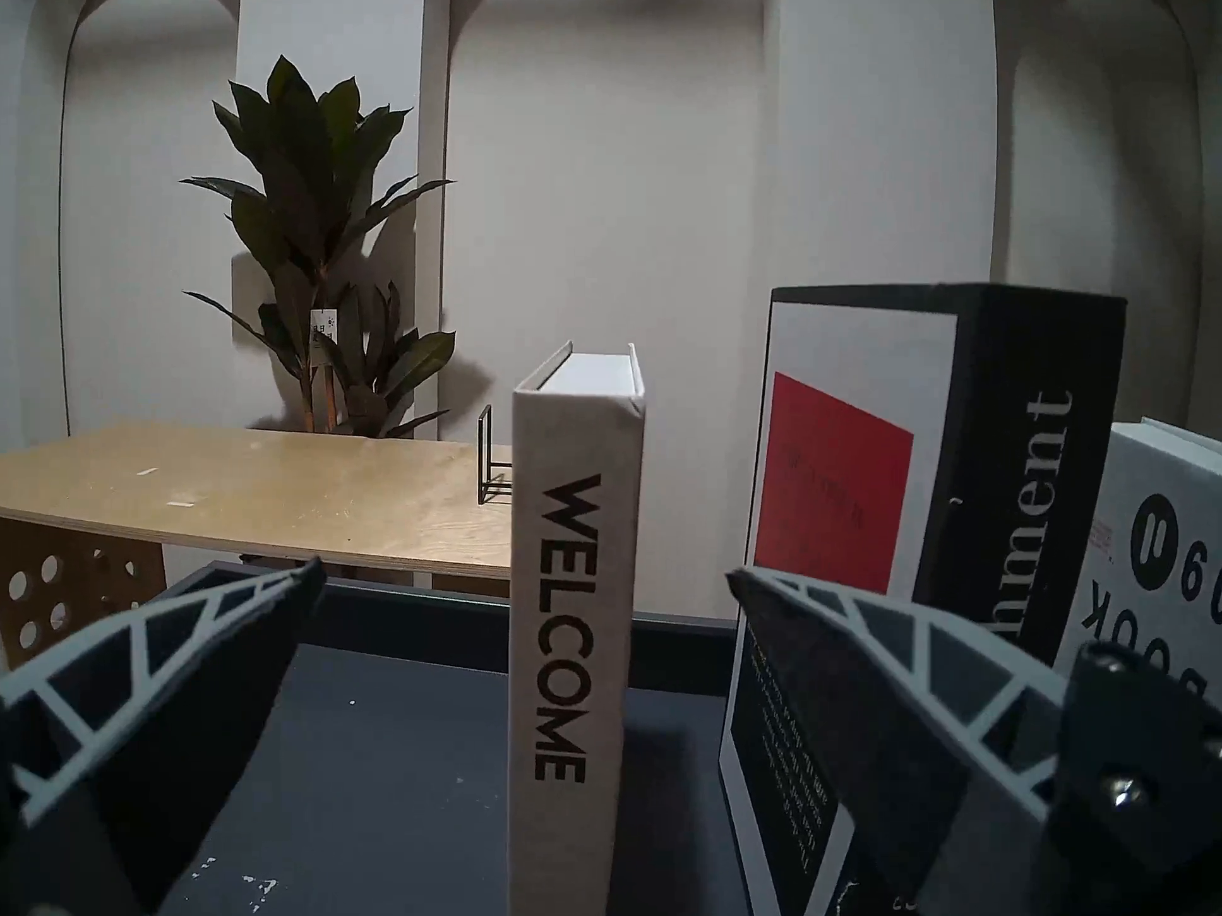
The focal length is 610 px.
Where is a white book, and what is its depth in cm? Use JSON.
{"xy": [580, 410], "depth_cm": 13.8}
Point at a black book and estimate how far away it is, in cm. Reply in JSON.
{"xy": [934, 435], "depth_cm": 14.2}
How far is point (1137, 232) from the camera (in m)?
1.380
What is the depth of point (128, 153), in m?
1.678
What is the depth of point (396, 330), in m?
1.471
